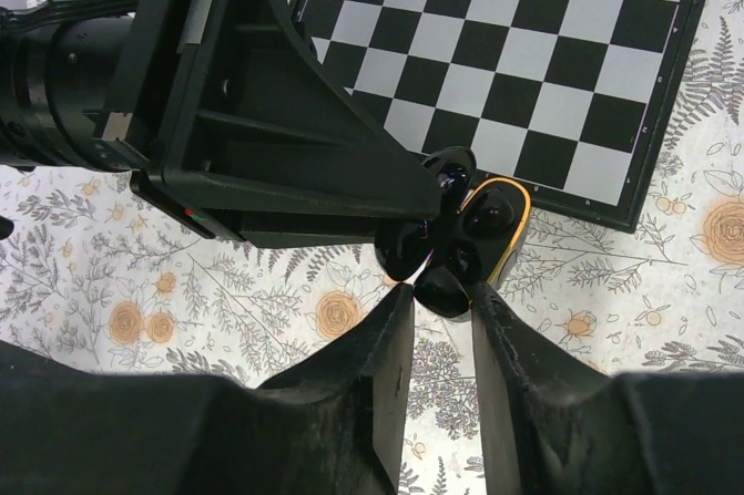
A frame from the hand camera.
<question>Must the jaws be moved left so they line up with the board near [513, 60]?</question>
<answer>no</answer>
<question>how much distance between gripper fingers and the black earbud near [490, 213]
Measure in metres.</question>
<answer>Something like 0.035 m.</answer>
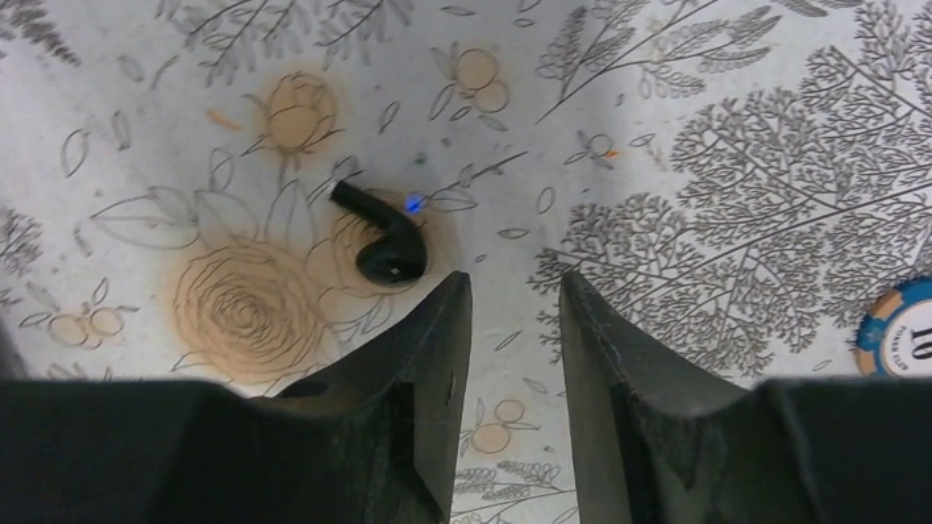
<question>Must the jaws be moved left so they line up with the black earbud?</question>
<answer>yes</answer>
